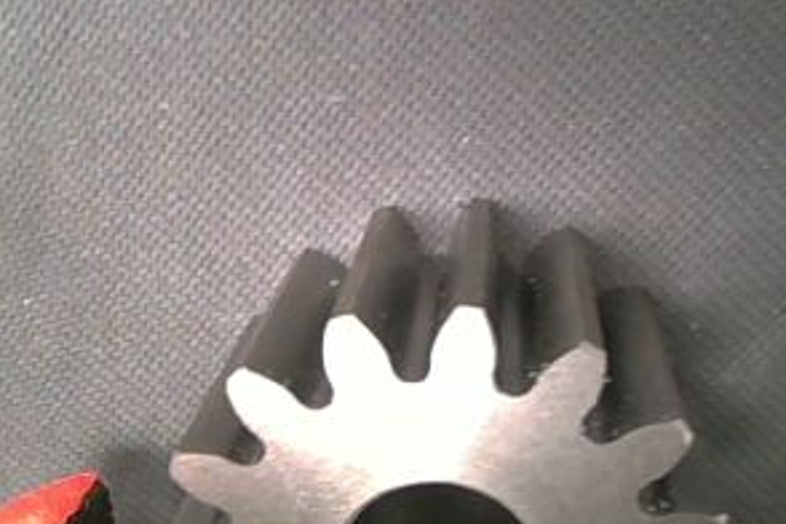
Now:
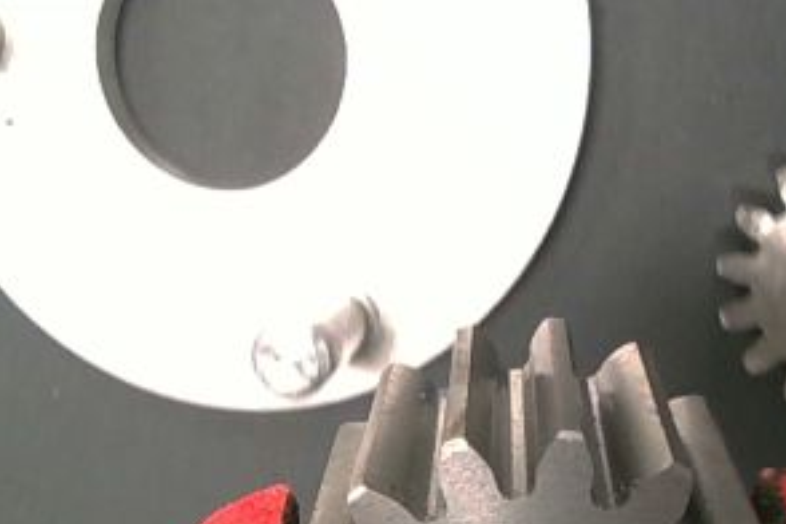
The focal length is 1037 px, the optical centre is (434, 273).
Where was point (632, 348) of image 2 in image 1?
on the gripper
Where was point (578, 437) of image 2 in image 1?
on the gripper
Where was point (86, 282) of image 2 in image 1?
out of view
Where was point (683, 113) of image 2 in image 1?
out of view
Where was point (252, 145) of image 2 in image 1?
out of view
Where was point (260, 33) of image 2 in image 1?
out of view
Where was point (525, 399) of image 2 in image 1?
on the gripper
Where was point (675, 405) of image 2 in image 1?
on the gripper
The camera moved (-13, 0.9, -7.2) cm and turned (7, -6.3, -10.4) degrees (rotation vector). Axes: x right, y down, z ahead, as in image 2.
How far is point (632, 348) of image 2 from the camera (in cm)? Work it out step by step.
Match in image 1: it moves with the camera, so can't triangulate
Depth by eye ≈ 9.8 cm
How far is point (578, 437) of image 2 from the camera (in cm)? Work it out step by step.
Match in image 1: it moves with the camera, so can't triangulate
Depth by eye ≈ 7.9 cm
